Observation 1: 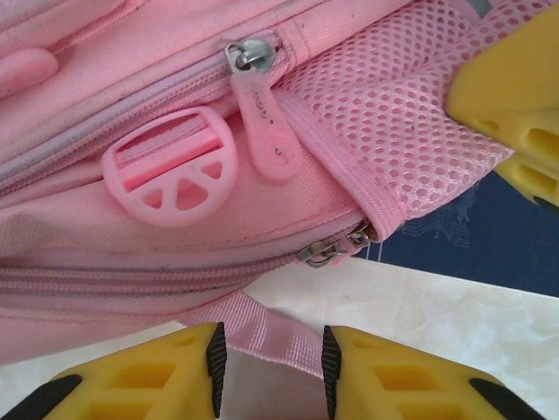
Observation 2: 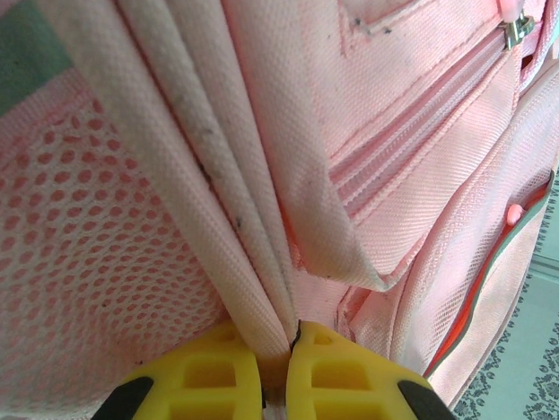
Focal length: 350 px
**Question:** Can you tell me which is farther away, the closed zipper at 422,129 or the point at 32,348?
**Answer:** closed zipper at 422,129

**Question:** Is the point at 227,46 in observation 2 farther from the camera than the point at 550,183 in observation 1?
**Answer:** No.

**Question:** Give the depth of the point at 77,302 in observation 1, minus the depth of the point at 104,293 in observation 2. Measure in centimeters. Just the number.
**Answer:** 3.3

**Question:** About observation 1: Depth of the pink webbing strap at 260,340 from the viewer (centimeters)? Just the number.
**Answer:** 14.0

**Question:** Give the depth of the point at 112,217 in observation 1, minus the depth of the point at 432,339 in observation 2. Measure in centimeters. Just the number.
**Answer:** -7.0

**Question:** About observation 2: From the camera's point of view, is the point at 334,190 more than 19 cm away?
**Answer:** No.

